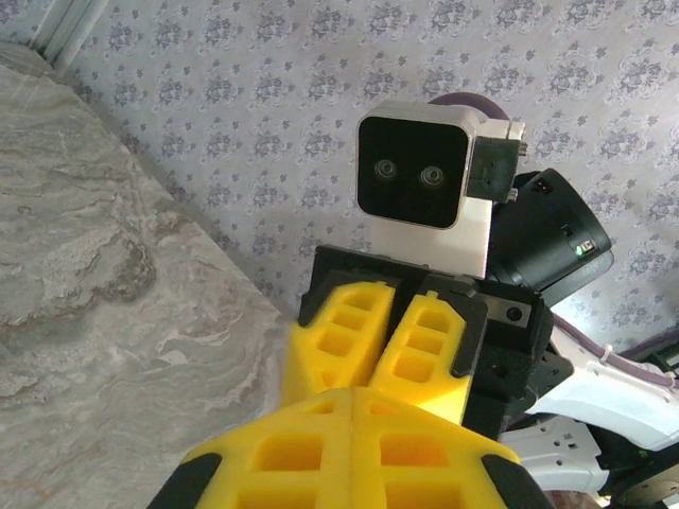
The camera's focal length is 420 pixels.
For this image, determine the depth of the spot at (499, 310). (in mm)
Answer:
Maybe 173 mm.
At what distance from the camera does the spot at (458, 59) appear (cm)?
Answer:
It's 58.3 cm away.
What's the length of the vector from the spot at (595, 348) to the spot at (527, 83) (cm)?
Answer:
Best guess: 41.0 cm.
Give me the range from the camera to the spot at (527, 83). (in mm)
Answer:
572 mm.
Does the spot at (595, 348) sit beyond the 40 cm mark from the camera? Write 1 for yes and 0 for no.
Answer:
0
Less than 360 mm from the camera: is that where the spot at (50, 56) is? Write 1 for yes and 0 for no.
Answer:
0
